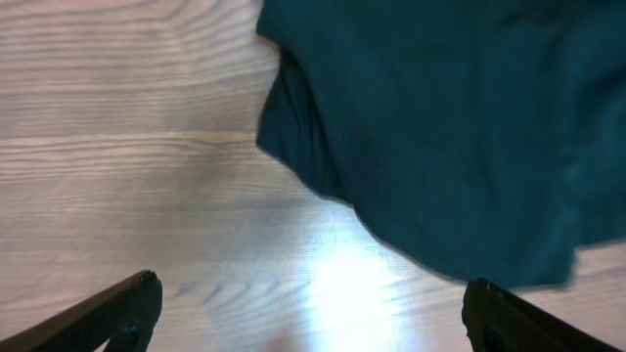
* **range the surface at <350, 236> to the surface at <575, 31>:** 27.0 cm
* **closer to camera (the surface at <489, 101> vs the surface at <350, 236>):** the surface at <489, 101>
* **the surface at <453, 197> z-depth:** 27.4 cm
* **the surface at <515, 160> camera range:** 28.5 cm
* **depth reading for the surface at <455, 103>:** 27.4 cm
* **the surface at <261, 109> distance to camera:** 29.1 cm
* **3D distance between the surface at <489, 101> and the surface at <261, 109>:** 20.4 cm
